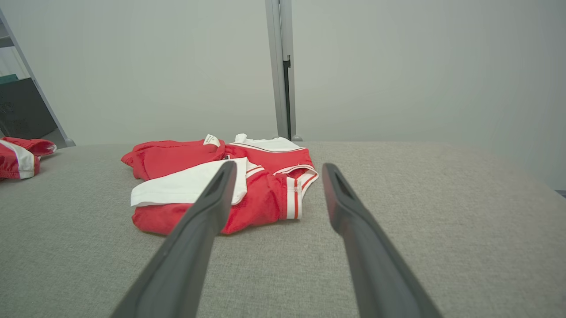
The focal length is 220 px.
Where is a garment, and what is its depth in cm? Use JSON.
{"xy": [274, 162], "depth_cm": 34.0}
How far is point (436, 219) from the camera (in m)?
0.234
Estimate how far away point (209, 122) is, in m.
0.763
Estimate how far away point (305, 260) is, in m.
0.203
